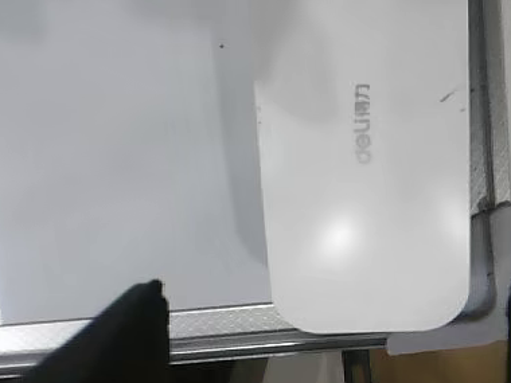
Q1. From the wrist camera view, how far is the eraser located at 359,109 from the fingertips, in centimetres? No need to be exact. Don't use digits.
A1. Nine centimetres.

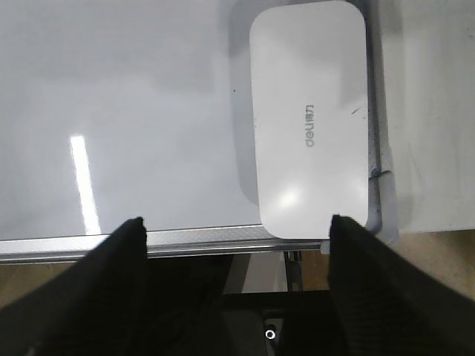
Q2. From the wrist camera view, how far is the board located at 149,111 from the fingertips, in centimetres? No need to be exact. Don't use digits.
A2. Sixteen centimetres.

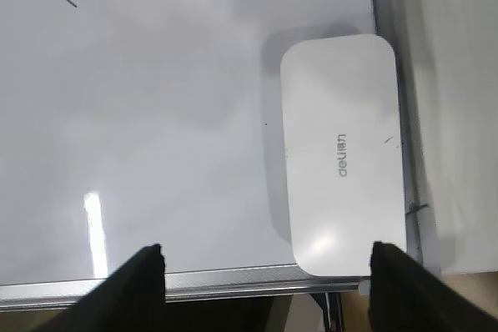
Q3. From the wrist camera view, how far is the eraser located at 340,153 from the fingertips, in centimetres? No need to be exact. Don't use digits.
A3. Twelve centimetres.

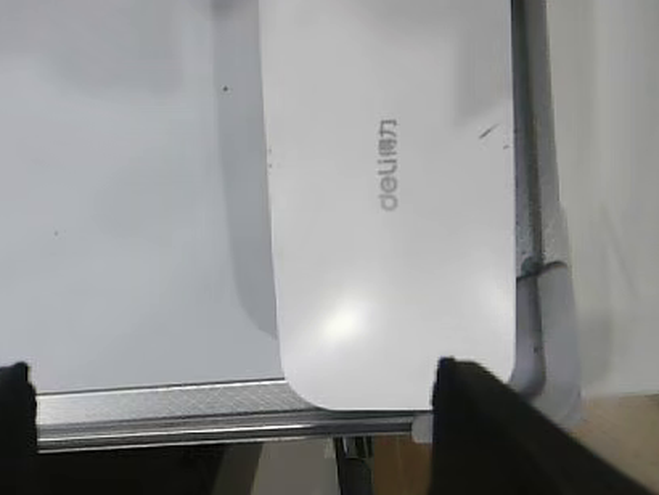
Q4. From the wrist camera view, how far is the eraser located at 388,151 from the fingertips, in centimetres? No need to be exact. Don't use digits.
A4. Eleven centimetres.

